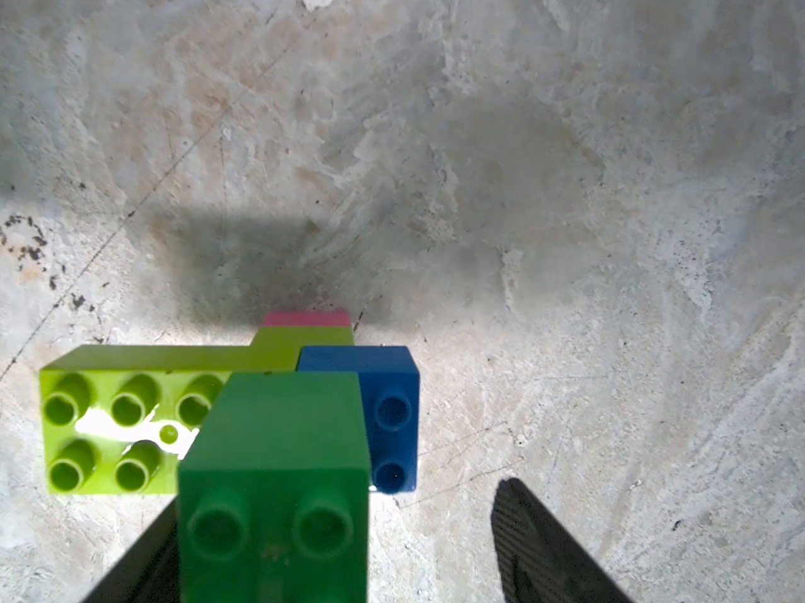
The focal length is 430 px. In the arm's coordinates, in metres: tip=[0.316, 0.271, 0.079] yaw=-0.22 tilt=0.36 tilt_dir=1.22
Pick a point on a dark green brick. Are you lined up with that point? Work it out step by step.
Dark green brick: pixel (274, 510)
Going straight down, the gripper lands at: (346, 504)
Gap right in the image ≈ -0.013 m
Gap up in the image ≈ 0.017 m
Image right, in the arm's axes = (cos(yaw), sin(yaw)) = (cos(-0.22), sin(-0.22)) = (0.976, -0.218)
Image up, in the arm's axes = (-sin(yaw), cos(yaw)) = (0.218, 0.976)
Move = gap right * image right + gap up * image up = -0.013 * (0.976, -0.218) + 0.017 * (0.218, 0.976) = (-0.009, 0.019) m
Goal = tip + move = (0.316, 0.271) + (-0.009, 0.019) = (0.307, 0.290) m
Length of the move = sqrt((-0.009)^2 + 0.019^2) = 0.021 m
Lined up (within 0.02 m)? 0.021 >= 0.02, so no
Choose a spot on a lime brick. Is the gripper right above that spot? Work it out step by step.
Lime brick: pixel (119, 411)
Going straight down, the gripper lands at: (346, 504)
Gap right in the image ≈ -0.057 m
Gap up in the image ≈ 0.013 m
Image right, in the arm's axes = (cos(yaw), sin(yaw)) = (cos(-0.22), sin(-0.22)) = (0.976, -0.218)
Image up, in the arm's axes = (-sin(yaw), cos(yaw)) = (0.218, 0.976)
Move = gap right * image right + gap up * image up = -0.057 * (0.976, -0.218) + 0.013 * (0.218, 0.976) = (-0.053, 0.025) m
Goal = tip + move = (0.316, 0.271) + (-0.053, 0.025) = (0.263, 0.296) m
Length of the move = sqrt((-0.053)^2 + 0.025^2) = 0.059 m
Lined up (within 0.02 m)? 0.059 >= 0.02, so no
